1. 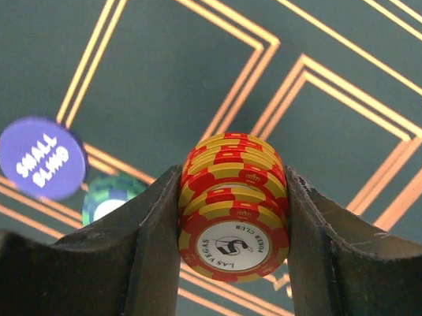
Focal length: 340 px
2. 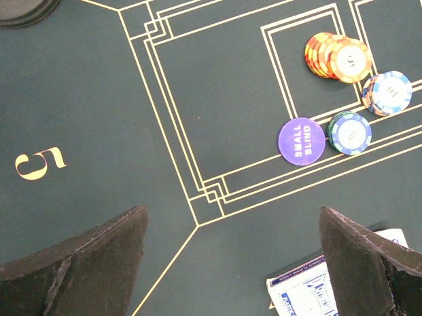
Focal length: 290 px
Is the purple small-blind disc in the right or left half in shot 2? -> right
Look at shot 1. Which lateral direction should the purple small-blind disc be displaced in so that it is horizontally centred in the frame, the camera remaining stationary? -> right
